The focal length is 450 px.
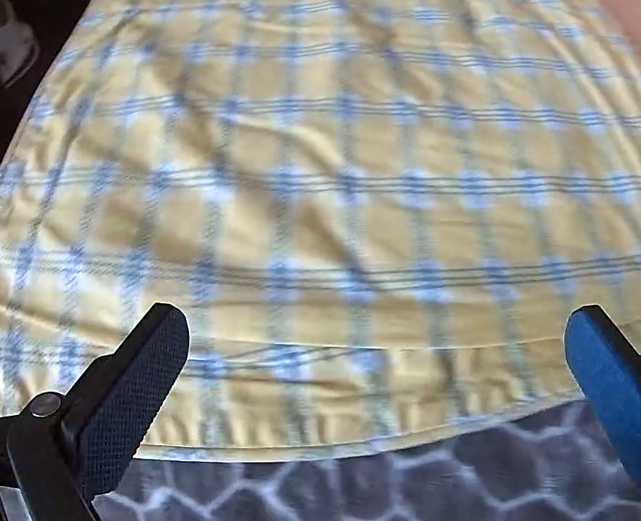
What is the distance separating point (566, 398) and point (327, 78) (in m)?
0.200

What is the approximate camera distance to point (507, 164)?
0.210 metres

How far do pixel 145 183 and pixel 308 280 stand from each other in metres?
0.090

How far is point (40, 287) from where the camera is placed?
0.172 m

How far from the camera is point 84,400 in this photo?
7.5 centimetres

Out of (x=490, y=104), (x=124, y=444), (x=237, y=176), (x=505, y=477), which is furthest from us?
(x=490, y=104)

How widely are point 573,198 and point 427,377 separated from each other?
12.1cm

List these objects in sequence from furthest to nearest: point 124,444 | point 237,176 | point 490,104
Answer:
point 490,104 > point 237,176 > point 124,444

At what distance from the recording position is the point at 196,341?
168mm

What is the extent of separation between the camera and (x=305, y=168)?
0.206 m

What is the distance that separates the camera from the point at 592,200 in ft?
0.658

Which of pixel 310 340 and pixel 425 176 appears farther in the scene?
pixel 425 176

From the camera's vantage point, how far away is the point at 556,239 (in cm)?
19.1

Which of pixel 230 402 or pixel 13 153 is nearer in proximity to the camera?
pixel 230 402

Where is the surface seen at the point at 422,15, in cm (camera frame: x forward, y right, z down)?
(26.6, 6.7, -16.4)

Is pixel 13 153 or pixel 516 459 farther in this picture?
pixel 13 153

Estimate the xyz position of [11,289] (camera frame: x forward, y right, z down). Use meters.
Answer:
(0.170, -0.140, 0.020)

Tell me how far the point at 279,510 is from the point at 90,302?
109 mm

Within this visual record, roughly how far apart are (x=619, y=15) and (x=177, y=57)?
0.352 meters

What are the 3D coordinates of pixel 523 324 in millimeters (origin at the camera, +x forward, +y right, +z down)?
(173, 83, 29)

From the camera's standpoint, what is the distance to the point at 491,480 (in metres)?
0.147

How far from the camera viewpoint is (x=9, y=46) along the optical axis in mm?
767

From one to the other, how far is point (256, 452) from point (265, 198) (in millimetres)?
107
